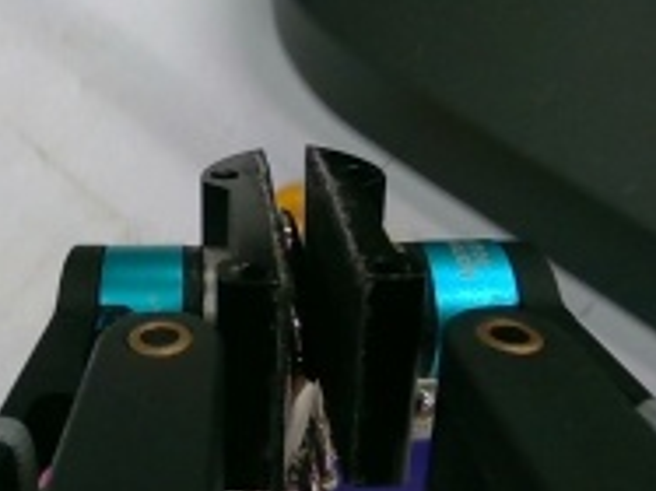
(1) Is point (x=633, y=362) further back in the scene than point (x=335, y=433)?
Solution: Yes
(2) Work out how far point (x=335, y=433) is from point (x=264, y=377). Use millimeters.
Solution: Approximately 14 millimetres
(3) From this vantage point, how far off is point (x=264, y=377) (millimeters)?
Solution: Approximately 82 millimetres
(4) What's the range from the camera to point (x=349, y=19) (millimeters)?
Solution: Approximately 212 millimetres
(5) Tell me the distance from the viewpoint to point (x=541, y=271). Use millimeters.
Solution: Approximately 89 millimetres
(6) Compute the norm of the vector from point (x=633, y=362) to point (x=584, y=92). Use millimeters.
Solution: Approximately 69 millimetres
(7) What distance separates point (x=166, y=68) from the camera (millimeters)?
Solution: Approximately 207 millimetres
